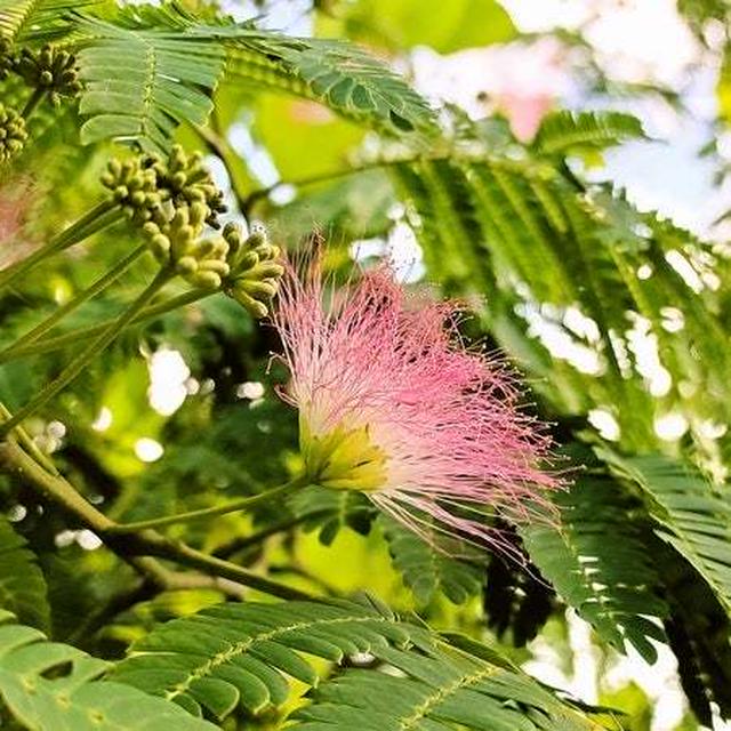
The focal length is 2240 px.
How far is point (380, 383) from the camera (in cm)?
34.5
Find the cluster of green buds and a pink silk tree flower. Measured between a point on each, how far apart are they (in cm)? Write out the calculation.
Cluster of green buds: at (185, 223), depth ≈ 28.4 cm
Pink silk tree flower: at (408, 408), depth ≈ 34.6 cm
Offset in the image plane ≈ 3.8 cm
Depth offset = 34.6 - 28.4 = 6.2 cm
Distance = √(offset in the image plane² + depth offset²) = √(3.8² + 6.2²) = 7.3 cm
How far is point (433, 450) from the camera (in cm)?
34.9
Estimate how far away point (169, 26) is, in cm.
31.2
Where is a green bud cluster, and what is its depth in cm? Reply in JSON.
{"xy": [251, 270], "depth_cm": 29.7}
